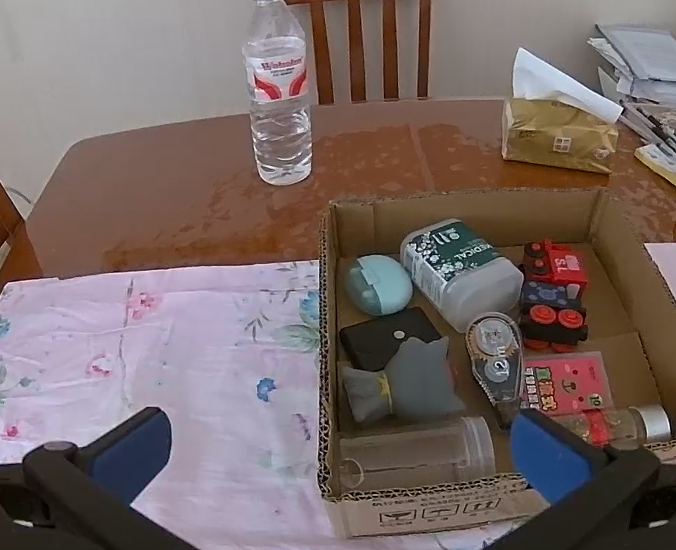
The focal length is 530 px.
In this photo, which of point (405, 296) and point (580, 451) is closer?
point (580, 451)

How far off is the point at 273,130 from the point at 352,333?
244 millimetres

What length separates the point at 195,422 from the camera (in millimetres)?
362

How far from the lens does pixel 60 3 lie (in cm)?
107.2

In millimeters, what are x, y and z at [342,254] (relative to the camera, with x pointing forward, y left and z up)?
(451, -4, 18)

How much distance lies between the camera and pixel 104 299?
1.472ft

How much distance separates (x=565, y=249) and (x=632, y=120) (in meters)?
0.356

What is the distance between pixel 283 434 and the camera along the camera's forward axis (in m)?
0.356

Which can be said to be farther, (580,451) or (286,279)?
(286,279)

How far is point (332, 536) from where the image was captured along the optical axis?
0.984 feet

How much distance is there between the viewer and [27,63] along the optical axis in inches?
46.12

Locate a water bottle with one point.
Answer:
(278, 97)

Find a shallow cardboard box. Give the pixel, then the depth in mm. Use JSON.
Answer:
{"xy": [666, 303], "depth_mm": 324}

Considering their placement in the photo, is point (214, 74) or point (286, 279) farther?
point (214, 74)

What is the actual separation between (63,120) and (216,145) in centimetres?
97.9

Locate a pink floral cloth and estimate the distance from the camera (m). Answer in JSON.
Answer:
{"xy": [151, 351], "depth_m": 0.406}

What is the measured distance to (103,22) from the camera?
113.0 cm

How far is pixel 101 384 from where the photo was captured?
1.268ft

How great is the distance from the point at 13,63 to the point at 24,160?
332mm

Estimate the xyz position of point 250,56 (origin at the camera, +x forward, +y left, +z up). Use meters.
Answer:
(0.462, 0.083, 0.206)
